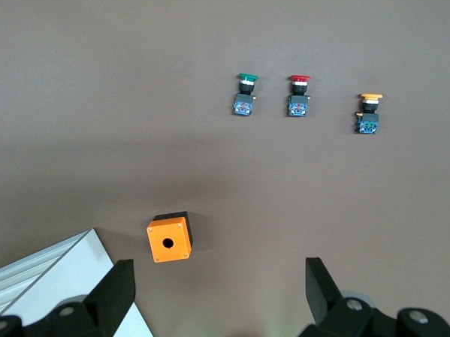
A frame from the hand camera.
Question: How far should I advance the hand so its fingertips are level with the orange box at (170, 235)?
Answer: That'd be 40.3 centimeters.

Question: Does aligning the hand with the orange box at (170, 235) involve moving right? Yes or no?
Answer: no

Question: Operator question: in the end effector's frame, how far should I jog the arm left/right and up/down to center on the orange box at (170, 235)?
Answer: The gripper should go 12.3 centimeters left and 14.2 centimeters down.

